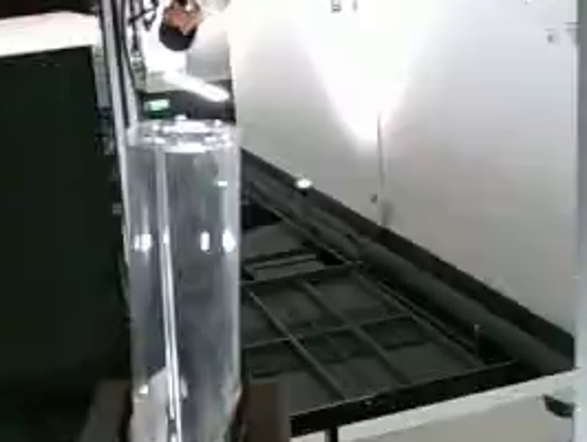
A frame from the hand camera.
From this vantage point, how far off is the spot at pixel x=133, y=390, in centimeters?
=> 14.6 centimeters
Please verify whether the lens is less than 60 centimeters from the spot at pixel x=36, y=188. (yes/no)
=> no
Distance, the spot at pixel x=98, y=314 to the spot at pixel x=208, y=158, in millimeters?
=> 1389 millimeters
